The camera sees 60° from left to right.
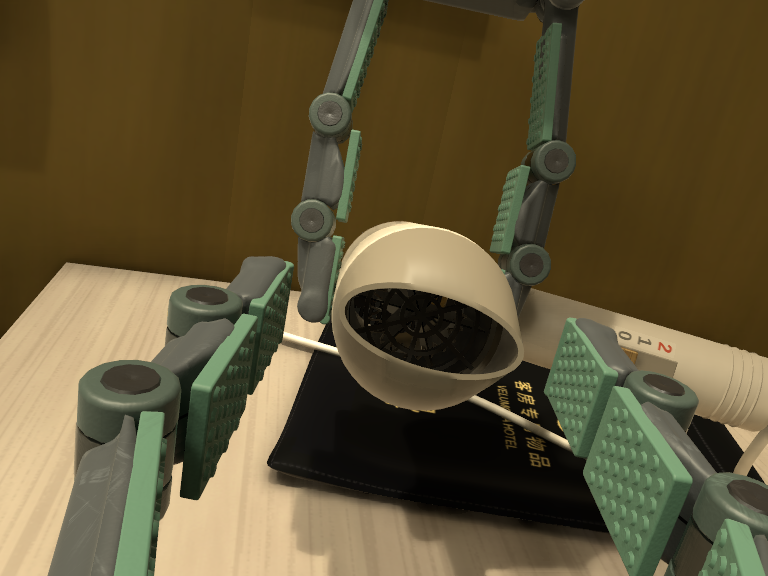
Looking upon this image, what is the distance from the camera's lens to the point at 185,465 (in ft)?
0.385

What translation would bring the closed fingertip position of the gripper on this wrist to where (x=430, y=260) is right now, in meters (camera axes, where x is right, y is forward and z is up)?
(0.002, 0.004, 0.025)

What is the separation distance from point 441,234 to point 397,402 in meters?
0.049

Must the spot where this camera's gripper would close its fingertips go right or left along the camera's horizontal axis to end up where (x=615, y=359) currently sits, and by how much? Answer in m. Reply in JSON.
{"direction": "right", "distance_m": 0.045}

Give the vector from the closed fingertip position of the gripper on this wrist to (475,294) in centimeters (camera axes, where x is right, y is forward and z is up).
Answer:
(1.3, 0.0, 1.6)

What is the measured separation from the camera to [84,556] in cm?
8.0

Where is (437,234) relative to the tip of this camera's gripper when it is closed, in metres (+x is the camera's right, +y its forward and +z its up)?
(0.005, 0.015, 0.033)

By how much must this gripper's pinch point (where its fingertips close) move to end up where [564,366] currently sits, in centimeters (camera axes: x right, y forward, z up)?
(3.8, 0.8, -0.3)

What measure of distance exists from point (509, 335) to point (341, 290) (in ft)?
0.162

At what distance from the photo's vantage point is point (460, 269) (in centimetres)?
17.4

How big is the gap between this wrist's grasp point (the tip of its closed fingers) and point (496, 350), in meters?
0.037

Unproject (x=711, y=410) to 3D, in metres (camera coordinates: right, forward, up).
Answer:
(0.140, 0.282, -0.052)

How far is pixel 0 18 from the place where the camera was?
0.461 meters

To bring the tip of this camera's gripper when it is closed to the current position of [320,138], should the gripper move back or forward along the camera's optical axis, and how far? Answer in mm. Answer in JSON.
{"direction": "forward", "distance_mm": 82}

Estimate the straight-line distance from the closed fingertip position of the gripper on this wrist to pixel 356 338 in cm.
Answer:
1.8

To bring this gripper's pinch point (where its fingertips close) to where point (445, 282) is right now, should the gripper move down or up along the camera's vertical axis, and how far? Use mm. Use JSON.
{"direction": "up", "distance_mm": 19}

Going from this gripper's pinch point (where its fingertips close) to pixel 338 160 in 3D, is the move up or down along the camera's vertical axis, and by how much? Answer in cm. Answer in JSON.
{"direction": "up", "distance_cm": 6.5}

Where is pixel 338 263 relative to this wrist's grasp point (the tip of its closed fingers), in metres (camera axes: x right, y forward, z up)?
(-0.028, 0.082, 0.027)

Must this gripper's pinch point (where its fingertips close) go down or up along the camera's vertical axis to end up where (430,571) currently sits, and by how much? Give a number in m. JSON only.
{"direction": "down", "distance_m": 0.113}
